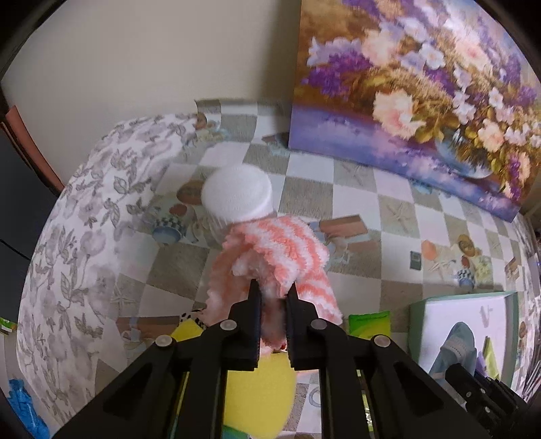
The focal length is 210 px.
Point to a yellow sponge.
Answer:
[260,388]

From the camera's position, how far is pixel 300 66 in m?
0.20

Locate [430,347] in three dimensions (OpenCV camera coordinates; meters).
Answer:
(0.192, 0.138, 0.162)

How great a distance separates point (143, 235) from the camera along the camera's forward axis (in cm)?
23.7

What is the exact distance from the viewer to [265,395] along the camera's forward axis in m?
0.10

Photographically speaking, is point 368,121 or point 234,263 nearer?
point 234,263

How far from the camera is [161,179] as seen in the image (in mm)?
280

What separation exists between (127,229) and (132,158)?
0.16 metres

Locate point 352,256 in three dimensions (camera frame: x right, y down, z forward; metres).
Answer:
(0.094, 0.028, 0.223)

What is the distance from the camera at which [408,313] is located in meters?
0.19

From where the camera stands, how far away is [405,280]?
207mm

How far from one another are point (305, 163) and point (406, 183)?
0.17 meters

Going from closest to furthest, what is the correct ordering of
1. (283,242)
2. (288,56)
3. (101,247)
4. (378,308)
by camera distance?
(283,242) < (378,308) < (101,247) < (288,56)

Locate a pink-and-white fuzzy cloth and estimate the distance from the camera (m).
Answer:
(284, 247), 0.119 m

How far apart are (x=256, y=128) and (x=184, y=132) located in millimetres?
138

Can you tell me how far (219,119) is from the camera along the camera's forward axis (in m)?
0.33

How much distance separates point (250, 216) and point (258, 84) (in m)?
0.32

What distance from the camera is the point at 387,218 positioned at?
24.5cm

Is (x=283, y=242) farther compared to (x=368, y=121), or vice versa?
(x=368, y=121)
